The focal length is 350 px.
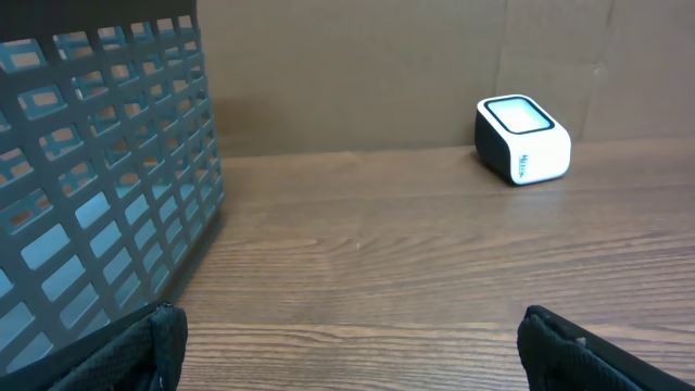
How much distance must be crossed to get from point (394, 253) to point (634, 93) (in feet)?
1.56

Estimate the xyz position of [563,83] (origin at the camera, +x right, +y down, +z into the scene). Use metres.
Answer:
(0.332, -0.176, 0.542)

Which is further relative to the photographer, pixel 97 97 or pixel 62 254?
pixel 97 97

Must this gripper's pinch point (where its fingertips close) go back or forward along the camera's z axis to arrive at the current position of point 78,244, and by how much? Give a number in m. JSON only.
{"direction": "forward", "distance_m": 0.113}

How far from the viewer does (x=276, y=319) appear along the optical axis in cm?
31.4

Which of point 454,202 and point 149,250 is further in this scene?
point 454,202

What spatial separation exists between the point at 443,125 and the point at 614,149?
26.0cm

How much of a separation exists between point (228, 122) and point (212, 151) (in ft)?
0.89

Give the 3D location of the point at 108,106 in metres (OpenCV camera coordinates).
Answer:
(-0.171, -0.064, 0.248)

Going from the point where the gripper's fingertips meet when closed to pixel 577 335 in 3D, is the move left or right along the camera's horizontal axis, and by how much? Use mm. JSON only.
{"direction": "right", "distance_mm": 50}

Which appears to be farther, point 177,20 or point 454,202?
point 454,202

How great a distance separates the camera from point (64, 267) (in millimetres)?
205

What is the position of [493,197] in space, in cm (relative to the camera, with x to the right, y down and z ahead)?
(18.7, 0.1, 45.5)

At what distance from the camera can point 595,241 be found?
1.191ft

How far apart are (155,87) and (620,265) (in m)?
0.45

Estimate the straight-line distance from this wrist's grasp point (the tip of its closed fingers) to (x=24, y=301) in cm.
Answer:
18.3

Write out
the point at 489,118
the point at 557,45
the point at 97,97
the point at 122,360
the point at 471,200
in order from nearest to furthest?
the point at 122,360
the point at 97,97
the point at 471,200
the point at 489,118
the point at 557,45

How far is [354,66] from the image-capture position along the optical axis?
56.7cm

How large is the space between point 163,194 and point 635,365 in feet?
1.03

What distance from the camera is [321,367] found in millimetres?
269

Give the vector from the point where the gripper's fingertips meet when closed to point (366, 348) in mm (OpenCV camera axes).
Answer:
(15, 87, 186)

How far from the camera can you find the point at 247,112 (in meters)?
0.63

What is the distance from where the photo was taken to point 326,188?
518 mm

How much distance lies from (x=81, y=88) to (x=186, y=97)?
10.4cm

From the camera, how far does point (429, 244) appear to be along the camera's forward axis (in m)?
0.38

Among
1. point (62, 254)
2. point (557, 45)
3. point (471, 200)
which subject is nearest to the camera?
point (62, 254)

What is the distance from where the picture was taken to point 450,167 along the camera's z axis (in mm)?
537
